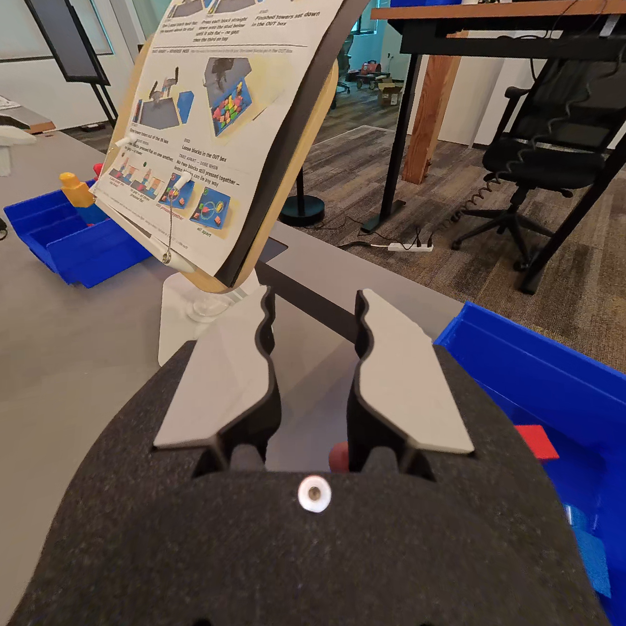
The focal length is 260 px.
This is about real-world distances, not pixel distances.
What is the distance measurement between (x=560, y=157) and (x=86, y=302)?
2.001 meters

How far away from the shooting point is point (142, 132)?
12.94 inches

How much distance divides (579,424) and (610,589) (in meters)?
0.139

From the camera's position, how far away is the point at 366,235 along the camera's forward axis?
1.904 m

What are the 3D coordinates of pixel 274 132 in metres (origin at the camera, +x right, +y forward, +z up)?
(-0.032, 0.213, 0.146)

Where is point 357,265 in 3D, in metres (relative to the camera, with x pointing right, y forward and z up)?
(0.088, 0.522, 0.094)

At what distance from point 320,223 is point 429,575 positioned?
212.2 cm

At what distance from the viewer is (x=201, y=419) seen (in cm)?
6.6

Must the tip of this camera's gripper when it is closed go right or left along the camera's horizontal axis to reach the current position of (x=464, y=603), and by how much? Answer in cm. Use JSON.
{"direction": "right", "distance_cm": 2.1}

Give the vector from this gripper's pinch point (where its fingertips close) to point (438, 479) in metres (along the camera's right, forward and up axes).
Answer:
(0.025, -0.088, -0.046)

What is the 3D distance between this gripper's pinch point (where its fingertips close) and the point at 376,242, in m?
1.815

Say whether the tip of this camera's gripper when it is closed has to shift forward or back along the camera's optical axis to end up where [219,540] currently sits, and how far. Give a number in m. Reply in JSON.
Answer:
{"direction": "back", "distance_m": 0.100}

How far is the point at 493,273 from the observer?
5.258 feet

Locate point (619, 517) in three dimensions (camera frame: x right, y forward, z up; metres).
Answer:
(0.270, 0.231, -0.181)

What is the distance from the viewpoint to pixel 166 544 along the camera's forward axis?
0.043 m

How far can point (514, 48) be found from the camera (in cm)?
94.6

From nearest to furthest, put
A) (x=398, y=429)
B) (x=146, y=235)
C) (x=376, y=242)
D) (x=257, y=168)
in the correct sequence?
(x=398, y=429) → (x=257, y=168) → (x=146, y=235) → (x=376, y=242)

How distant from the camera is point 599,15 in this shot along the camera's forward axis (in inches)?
32.93

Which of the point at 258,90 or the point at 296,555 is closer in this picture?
the point at 296,555

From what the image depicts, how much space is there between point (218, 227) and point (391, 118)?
5.069m

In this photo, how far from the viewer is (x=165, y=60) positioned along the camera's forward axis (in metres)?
0.312

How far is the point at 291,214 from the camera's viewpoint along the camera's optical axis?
198.9cm

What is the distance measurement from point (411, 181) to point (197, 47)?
262.2 cm

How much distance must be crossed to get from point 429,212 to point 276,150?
223.1cm

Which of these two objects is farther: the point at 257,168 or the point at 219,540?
the point at 257,168

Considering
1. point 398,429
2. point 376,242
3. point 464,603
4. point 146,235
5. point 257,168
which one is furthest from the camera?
point 376,242

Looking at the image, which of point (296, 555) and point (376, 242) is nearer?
point (296, 555)
